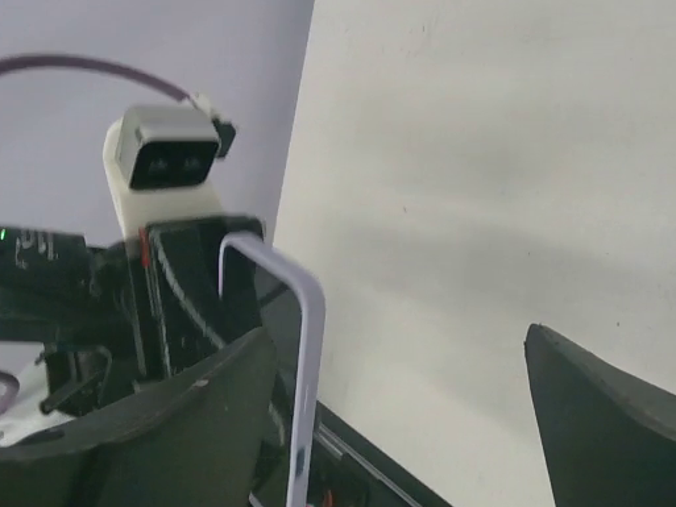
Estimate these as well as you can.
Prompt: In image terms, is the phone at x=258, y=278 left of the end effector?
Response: Yes

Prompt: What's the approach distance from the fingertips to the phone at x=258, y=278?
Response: About 74 mm along the axis.

